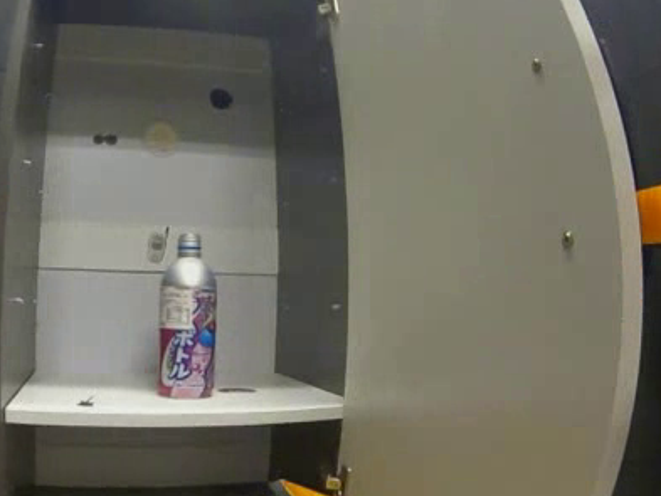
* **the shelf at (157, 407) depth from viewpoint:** 48.3 cm
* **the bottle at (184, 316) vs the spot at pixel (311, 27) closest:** The bottle at (184, 316)
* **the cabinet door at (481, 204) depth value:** 37.4 cm
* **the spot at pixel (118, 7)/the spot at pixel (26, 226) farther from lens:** The spot at pixel (118, 7)
